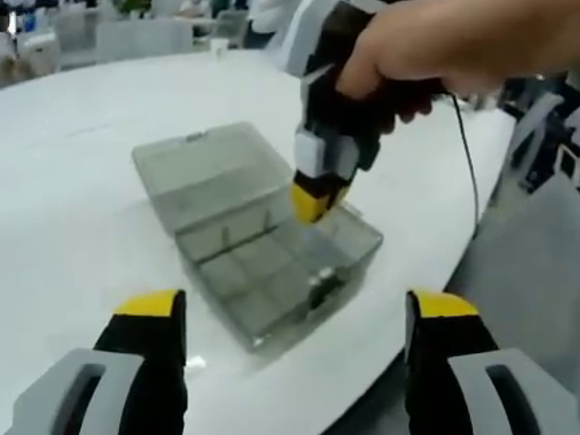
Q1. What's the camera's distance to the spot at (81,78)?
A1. 0.666 m

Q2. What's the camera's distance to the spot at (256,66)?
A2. 0.936 m

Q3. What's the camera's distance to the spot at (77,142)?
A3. 0.391 m

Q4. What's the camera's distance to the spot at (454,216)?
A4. 0.397 m

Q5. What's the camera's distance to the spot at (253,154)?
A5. 0.345 m

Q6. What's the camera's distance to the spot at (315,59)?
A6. 0.161 m

